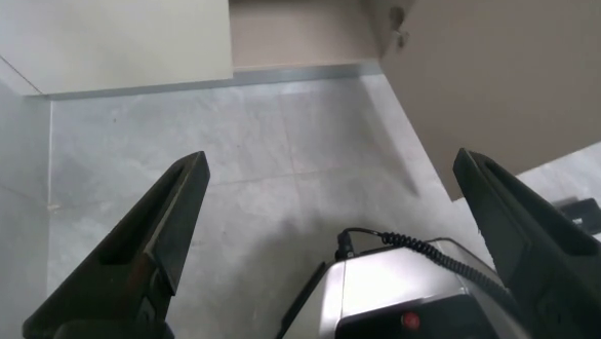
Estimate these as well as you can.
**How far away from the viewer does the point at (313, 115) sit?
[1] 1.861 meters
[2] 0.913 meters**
2

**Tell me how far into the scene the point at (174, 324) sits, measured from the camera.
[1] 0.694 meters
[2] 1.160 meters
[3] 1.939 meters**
1

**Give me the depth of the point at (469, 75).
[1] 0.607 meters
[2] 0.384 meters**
1

